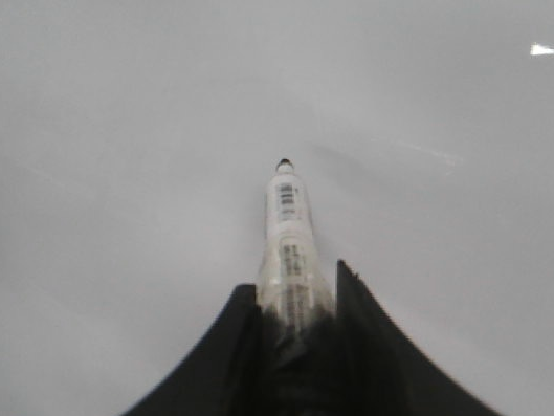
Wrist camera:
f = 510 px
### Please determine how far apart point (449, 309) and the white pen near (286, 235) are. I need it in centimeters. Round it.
Looks like 8 centimeters.

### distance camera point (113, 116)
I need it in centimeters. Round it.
Estimated at 29 centimeters.

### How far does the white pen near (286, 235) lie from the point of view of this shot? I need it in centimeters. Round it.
25 centimeters or so.

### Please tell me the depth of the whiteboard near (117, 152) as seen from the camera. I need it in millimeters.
Depth: 287 millimeters.

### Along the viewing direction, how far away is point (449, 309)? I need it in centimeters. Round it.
About 23 centimeters from the camera.

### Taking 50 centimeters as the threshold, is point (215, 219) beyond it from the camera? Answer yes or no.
no

